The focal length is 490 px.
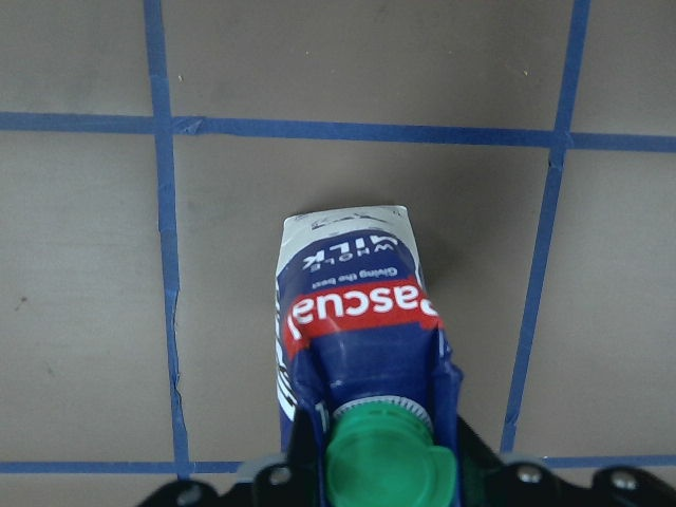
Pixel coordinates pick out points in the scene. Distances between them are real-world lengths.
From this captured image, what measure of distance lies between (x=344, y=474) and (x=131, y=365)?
247 millimetres

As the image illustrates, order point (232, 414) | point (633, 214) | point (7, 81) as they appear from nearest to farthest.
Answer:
point (7, 81), point (633, 214), point (232, 414)

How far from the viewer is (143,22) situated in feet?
0.871

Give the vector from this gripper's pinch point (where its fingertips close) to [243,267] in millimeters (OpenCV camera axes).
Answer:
(-73, -49, 151)

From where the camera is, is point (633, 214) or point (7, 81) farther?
point (633, 214)

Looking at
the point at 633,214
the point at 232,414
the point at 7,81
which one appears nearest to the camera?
the point at 7,81

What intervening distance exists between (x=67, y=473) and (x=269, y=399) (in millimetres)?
157

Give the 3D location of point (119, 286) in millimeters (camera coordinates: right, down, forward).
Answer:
(-139, 21, 310)

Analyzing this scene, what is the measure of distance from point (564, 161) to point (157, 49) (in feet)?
0.810

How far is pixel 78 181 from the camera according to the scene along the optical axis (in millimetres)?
289

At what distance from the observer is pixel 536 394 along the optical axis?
0.352m

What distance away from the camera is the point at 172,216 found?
0.979ft

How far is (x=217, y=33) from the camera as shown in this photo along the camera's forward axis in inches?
10.61

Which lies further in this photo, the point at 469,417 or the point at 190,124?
the point at 469,417

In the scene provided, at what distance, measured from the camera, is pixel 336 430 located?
0.129 metres

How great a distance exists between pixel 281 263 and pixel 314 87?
120mm

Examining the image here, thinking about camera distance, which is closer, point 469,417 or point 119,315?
point 119,315

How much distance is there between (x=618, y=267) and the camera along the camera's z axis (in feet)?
1.069

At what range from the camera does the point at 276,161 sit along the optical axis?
0.958 feet

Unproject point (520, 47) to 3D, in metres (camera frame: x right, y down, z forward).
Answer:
(0.103, -0.118, 0.281)

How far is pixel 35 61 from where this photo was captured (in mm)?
268

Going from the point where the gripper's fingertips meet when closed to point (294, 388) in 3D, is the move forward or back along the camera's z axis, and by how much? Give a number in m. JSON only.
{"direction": "back", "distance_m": 0.026}

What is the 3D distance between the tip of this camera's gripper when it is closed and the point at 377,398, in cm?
3.5

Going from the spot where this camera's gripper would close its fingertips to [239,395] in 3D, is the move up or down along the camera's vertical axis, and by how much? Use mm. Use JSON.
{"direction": "down", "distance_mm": 40}

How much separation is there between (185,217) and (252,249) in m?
0.045

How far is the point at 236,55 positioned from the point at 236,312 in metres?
0.156

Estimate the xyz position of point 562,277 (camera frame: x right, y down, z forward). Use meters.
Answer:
(0.147, 0.016, 0.325)
